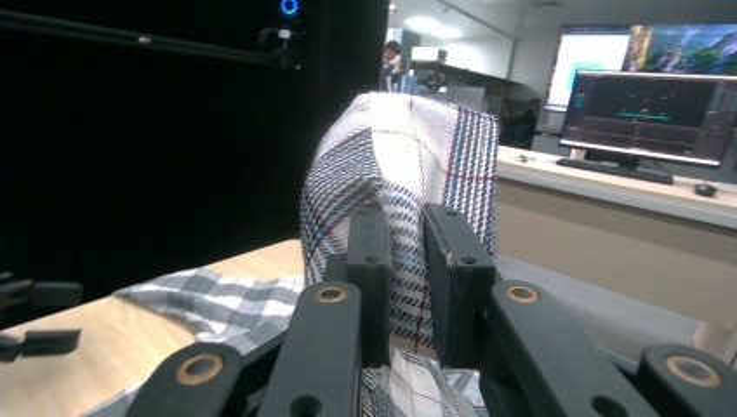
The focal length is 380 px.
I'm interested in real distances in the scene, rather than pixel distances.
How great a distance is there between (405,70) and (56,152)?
4.977 meters

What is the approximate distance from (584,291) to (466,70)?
4014 millimetres

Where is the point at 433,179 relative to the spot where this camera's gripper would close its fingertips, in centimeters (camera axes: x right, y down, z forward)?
(1.3, -1.6, 1.4)

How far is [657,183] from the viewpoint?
146.9 cm

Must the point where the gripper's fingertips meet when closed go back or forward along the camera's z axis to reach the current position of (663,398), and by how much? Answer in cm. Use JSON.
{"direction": "back", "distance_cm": 6.1}

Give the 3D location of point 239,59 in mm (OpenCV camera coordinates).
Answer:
(-471, -544, 1371)

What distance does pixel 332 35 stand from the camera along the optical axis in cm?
155.8

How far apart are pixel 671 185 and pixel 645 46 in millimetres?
3326

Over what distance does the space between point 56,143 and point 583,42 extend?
4.802 metres

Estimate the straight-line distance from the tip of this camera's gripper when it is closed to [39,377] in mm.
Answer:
477

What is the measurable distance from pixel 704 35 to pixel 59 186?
5.079 meters

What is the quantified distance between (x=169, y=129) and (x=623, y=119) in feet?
6.105

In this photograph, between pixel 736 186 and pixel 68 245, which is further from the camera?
pixel 736 186

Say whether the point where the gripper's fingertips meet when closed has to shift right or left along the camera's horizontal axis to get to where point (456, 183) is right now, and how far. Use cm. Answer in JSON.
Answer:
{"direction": "right", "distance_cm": 2.1}

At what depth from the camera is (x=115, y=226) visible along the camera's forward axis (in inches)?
48.02

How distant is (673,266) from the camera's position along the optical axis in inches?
52.49

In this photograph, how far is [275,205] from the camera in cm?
175.8

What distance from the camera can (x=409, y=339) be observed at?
3.79 inches

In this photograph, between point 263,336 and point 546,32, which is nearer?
point 263,336

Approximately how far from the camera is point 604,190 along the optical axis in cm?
139.8

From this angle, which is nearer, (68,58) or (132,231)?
(68,58)

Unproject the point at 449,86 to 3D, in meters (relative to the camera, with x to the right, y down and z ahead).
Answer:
(1.156, -1.760, 5.384)

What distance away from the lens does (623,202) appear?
136.7 centimetres

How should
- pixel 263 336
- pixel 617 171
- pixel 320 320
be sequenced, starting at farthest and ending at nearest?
pixel 617 171 > pixel 263 336 > pixel 320 320

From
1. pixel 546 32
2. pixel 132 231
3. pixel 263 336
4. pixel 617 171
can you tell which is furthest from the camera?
pixel 546 32

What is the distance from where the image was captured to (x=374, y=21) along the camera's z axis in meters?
1.472

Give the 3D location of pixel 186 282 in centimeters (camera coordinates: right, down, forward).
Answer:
(-27.6, 11.1, 57.4)
